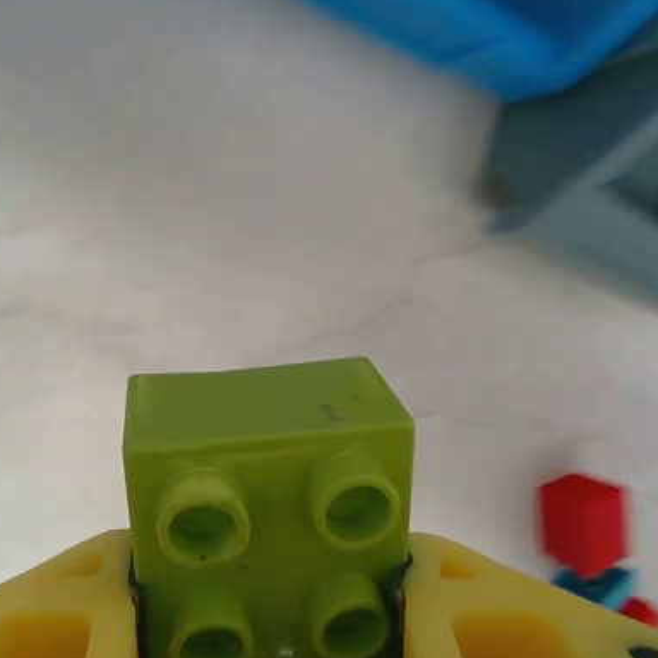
- Which lies at the greater depth: the small red brick at pixel <581, 509> or the lime green lego at pixel <269, 475>? Answer in JSON.
- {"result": "small red brick"}
- How far should the jaws open to grab the small red brick at pixel <581, 509> in centimetres? Answer in JSON.
- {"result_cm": 4.1}
